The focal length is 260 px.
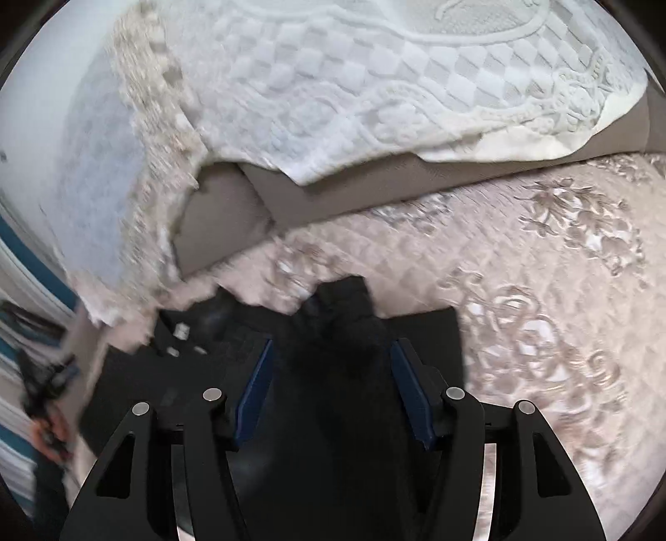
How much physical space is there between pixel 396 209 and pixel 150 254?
38.9 cm

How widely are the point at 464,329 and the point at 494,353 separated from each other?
3.2 cm

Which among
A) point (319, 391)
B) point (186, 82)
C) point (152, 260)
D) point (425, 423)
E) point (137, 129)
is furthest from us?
point (152, 260)

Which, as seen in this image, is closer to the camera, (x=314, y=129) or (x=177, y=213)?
(x=314, y=129)

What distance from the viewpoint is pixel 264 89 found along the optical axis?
21.4 centimetres

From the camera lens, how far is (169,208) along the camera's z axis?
312 millimetres

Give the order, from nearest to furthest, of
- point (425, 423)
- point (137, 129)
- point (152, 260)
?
point (425, 423) < point (137, 129) < point (152, 260)

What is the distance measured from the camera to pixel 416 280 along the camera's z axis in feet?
0.741

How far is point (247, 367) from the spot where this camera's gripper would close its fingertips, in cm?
5.1

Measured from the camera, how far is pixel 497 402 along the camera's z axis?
0.445ft

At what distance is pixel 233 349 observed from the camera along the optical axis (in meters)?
0.240

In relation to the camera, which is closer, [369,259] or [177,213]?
[369,259]

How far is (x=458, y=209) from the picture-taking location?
0.809 ft

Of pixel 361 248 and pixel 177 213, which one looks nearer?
pixel 361 248

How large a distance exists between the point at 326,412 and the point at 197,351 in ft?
0.521

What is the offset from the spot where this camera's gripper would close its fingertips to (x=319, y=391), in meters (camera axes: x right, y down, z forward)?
(-0.011, 0.052, 0.059)

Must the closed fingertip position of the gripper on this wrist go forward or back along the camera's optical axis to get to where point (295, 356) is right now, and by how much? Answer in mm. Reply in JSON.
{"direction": "forward", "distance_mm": 89}

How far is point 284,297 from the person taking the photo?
0.988 ft

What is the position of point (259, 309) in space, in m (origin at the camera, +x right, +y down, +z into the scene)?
(-0.081, 0.034, 0.281)

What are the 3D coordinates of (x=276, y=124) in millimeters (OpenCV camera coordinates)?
(-60, -169, 238)

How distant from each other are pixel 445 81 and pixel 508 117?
72mm

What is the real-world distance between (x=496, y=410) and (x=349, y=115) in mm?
249

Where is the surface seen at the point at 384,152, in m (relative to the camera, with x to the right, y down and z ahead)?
(0.051, -0.121, 0.219)

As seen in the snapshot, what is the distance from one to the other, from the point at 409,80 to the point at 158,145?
318 millimetres

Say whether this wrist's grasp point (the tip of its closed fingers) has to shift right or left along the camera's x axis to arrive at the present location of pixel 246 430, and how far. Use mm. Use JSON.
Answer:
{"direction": "left", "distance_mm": 28}

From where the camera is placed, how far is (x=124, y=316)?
19.09 inches

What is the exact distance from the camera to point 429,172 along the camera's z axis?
23.8cm
